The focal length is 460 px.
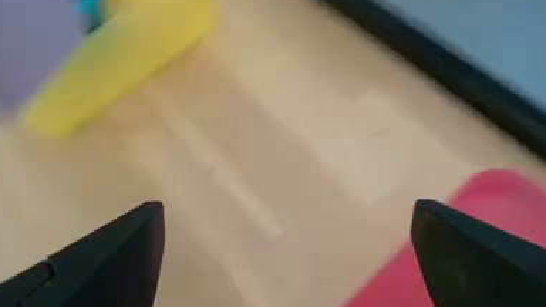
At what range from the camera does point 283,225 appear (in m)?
0.29

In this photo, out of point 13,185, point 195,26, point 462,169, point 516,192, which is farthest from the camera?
point 195,26

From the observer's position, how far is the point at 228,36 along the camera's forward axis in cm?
37.4

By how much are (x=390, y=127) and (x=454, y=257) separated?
0.763 ft

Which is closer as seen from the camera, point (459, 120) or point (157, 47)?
point (459, 120)

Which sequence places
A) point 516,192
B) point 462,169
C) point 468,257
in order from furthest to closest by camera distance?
point 462,169
point 516,192
point 468,257

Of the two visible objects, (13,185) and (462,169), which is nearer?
(462,169)

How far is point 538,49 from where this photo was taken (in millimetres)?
1372

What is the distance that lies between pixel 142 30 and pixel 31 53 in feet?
0.71

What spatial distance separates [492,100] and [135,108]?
0.817 ft

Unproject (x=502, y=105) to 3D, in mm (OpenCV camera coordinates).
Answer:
(146, -30, 299)

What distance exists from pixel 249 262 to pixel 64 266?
0.21 metres

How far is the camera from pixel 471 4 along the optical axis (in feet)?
4.88

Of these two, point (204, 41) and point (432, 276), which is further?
point (204, 41)

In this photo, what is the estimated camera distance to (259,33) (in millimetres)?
373

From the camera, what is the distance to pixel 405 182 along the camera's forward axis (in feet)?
0.97

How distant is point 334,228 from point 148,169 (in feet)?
0.43

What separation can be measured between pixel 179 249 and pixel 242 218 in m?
0.04

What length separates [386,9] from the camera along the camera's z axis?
347 millimetres

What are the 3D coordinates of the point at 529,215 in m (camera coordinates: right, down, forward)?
(0.123, 0.030, 0.228)

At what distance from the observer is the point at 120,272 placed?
0.258 ft

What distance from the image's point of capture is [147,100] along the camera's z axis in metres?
0.35

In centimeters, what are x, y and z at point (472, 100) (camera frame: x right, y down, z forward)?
(13.1, -3.5, 31.0)
